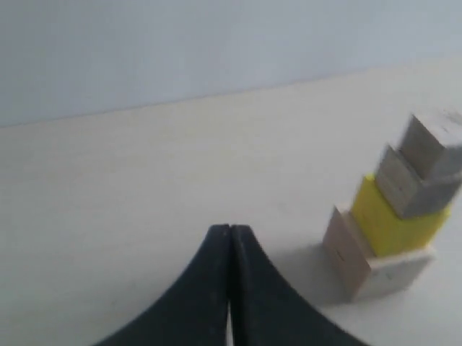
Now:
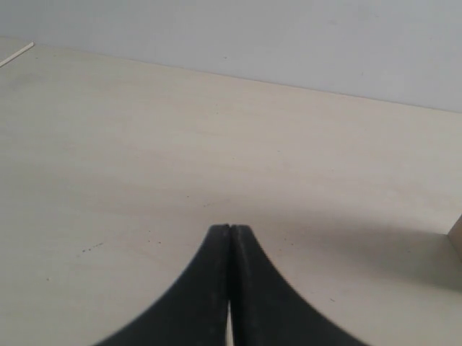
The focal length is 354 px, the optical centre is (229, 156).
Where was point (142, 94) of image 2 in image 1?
[18, 178]
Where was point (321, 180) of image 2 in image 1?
[212, 222]
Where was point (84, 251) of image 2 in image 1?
out of view
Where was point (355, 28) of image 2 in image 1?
[210, 43]
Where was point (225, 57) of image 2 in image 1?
[94, 99]
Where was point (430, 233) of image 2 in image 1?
[306, 245]
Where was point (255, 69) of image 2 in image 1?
[130, 101]
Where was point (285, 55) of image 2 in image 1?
[153, 82]
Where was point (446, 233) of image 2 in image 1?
[321, 241]
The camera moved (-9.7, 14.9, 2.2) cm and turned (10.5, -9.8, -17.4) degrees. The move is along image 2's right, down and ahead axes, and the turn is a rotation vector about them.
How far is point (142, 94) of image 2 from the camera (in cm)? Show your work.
In image 1: (18, 178)
Lens distortion: small
With the camera's turn undone = (18, 178) rotated by (-10.5, 9.8, 17.4) degrees = (84, 187)
Disparity in y = 187 - 94 = 93 px
Pixels from centre = 187 - 156 = 31 px
Depth = (focal length * move down - pixels from centre * move ahead) / disparity = (354 * 14.9 - 31 * 2.2) / 93 = (5274.6 - 68.2) / 93 = 5206.4 / 93 = 56.0 cm
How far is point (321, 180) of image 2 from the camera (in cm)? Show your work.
In image 1: (212, 222)
Lens distortion: small
With the camera's turn undone = (212, 222) rotated by (-10.5, 9.8, 17.4) degrees = (242, 292)
Disparity in y = 292 - 180 = 112 px
Pixels from centre = 292 - 156 = 136 px
Depth = (focal length * move down - pixels from centre * move ahead) / disparity = (354 * 14.9 - 136 * 2.2) / 112 = (5274.6 - 299.2) / 112 = 4975.4 / 112 = 44.4 cm
